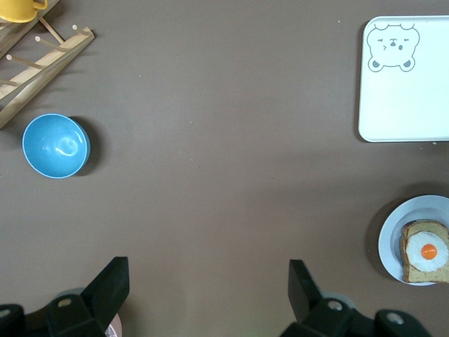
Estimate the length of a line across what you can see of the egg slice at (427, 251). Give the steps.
Actual size: about 8.9 cm
Edges: (427, 232), (427, 271)
Size in pixels = 271 - 232 = 39 px
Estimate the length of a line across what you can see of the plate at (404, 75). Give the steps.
Actual size: about 26.9 cm
Edges: (403, 16), (403, 141)
Size in pixels = 141 - 16 = 125 px
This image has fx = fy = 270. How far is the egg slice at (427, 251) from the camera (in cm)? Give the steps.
Depth = focal length * actual size / size in pixels = 270 * 8.9 / 39 = 61.6 cm
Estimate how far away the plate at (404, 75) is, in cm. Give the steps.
Depth = focal length * actual size / size in pixels = 270 * 26.9 / 125 = 58.1 cm
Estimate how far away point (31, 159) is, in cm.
57.4
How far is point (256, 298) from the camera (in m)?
0.672
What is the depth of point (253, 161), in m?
0.626
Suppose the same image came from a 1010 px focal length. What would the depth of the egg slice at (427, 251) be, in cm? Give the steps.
Depth = focal length * actual size / size in pixels = 1010 * 8.9 / 39 = 230.5 cm
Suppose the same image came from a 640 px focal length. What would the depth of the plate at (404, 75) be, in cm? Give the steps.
Depth = focal length * actual size / size in pixels = 640 * 26.9 / 125 = 137.7 cm
